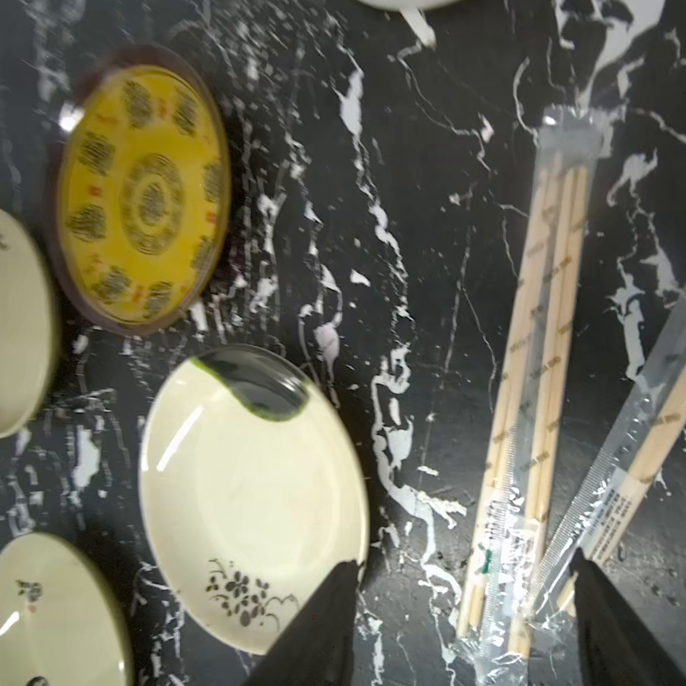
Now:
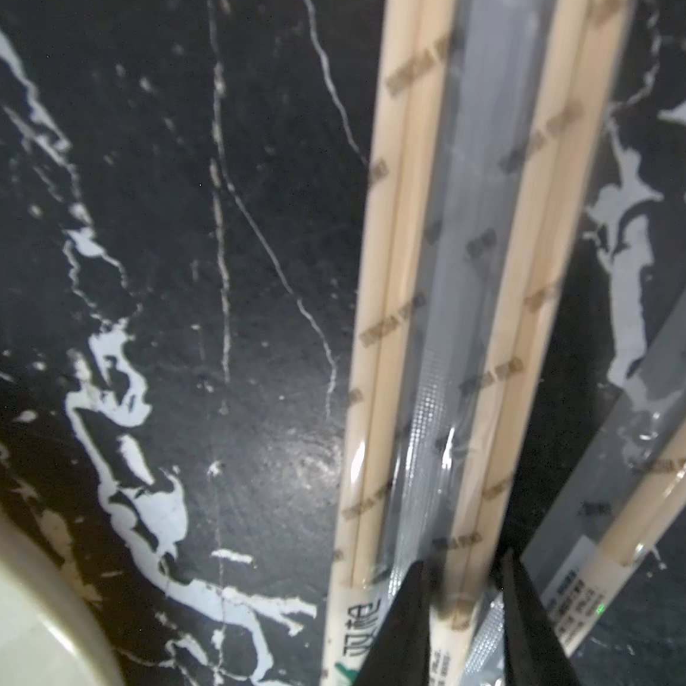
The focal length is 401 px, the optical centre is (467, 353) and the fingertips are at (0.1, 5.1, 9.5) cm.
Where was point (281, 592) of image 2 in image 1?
[448, 496]
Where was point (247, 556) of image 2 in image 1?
[435, 471]
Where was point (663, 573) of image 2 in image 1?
[670, 499]
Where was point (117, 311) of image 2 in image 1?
[406, 339]
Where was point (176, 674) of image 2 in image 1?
[379, 553]
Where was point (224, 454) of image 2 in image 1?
[436, 410]
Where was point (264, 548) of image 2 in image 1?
[444, 466]
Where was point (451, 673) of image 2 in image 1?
[535, 551]
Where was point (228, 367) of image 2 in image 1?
[447, 365]
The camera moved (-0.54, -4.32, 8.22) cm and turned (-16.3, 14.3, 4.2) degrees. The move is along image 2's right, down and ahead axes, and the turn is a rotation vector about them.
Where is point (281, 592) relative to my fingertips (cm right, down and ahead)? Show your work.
Match in image 1: (448, 496)
Lens distortion: small
Without the rotation = (448, 496) rotated by (16.3, -14.3, -4.2) degrees = (354, 384)
Shift in y = 384 − 592 = -208 px
Pixels from centre = 384 − 353 = 31 px
Depth = (focal length × move down − pixels from centre × move ahead) / shift = (401 × (-4.32) − 31 × 8.22) / (-208) = (-1732.32 − 254.82) / (-208) = -1987.14 / (-208) = 9.6 cm
Right of the camera ≈ -4.4 cm
Down from the camera ≈ 5.3 cm
Offset = (right, down, depth) − fingertips = (-4.4, 5.3, 9.6) − (0.1, 5.1, 9.5) = (-4.5, 0.2, 0.1) cm
Between the fingers? maybe
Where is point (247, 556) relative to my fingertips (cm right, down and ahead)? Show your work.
Match in image 1: (435, 471)
Lens distortion: small
Without the rotation = (435, 471) rotated by (16.3, -14.3, -4.2) degrees = (338, 362)
Shift in y = 362 − 556 = -194 px
Pixels from centre = 362 − 353 = 9 px
Depth = (focal length × move down − pixels from centre × move ahead) / shift = (401 × (-4.32) − 9 × 8.22) / (-194) = (-1732.32 − 73.98) / (-194) = -1806.3 / (-194) = 9.3 cm
Right of the camera ≈ -5.1 cm
Down from the camera ≈ 4.4 cm
Offset = (right, down, depth) − fingertips = (-5.1, 4.4, 9.3) − (0.1, 5.1, 9.5) = (-5.2, -0.7, -0.2) cm
Between the fingers? no
